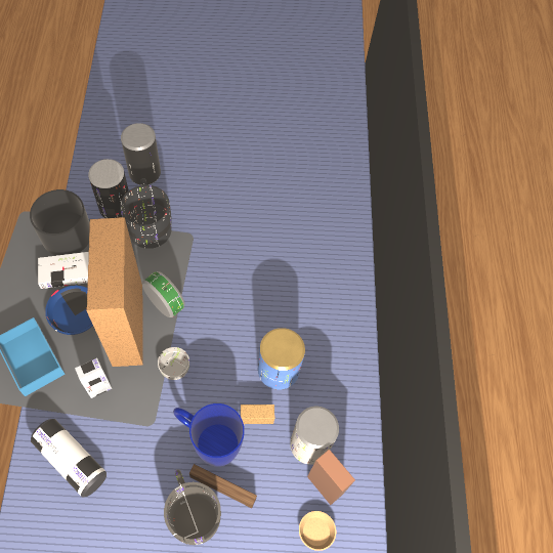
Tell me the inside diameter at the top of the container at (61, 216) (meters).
0.09

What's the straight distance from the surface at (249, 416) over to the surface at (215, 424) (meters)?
0.06

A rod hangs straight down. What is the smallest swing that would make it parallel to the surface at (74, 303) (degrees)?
90

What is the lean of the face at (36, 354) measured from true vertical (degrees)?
90

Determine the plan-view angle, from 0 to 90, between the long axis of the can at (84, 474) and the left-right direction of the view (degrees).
41

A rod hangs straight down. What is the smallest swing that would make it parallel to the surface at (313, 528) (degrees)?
90

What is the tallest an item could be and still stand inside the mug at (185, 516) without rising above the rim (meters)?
0.08

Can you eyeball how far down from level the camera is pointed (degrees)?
63

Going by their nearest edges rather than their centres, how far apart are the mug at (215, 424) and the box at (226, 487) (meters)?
0.01

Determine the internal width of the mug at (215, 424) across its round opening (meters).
0.08

